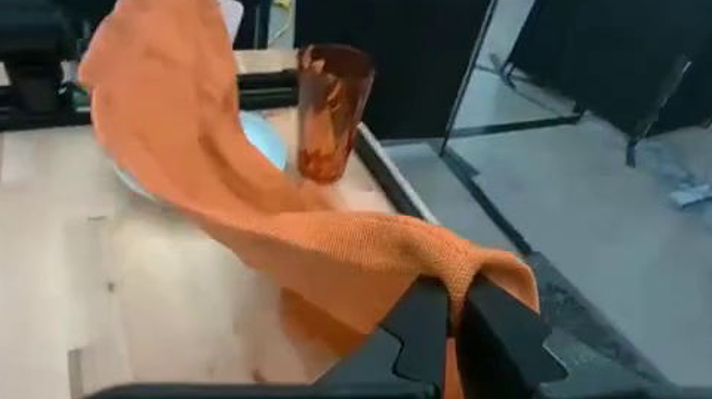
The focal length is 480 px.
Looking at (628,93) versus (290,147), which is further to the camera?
(628,93)

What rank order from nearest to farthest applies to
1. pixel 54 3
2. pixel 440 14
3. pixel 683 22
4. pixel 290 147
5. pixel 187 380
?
pixel 187 380, pixel 54 3, pixel 290 147, pixel 440 14, pixel 683 22

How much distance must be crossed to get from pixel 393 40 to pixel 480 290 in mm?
1773

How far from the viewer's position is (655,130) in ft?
8.453

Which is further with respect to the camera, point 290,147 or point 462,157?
point 462,157

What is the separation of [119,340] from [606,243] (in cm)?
191.0

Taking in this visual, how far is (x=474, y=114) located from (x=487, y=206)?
0.750m

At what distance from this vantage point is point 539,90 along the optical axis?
9.431ft

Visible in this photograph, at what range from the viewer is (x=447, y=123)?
215.7 centimetres

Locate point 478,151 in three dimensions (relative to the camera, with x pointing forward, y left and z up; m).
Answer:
(2.244, -0.589, 0.229)

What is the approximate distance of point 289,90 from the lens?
761mm

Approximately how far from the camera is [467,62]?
1960 mm

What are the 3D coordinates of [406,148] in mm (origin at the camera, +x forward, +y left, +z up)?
(2160, -232, 230)

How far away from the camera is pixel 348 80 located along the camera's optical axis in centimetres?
53.0

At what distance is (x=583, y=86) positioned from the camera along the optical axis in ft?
8.774

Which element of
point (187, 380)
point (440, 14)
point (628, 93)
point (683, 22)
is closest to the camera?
point (187, 380)

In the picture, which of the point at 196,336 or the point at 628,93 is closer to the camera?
the point at 196,336

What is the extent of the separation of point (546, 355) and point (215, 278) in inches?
18.46

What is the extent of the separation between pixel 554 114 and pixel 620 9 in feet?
2.069

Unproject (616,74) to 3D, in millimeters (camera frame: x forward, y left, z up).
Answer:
(2508, -1434, 689)

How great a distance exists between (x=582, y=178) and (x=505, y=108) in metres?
0.617

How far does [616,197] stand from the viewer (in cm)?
215.0

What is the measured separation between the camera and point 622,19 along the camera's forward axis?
2386 millimetres
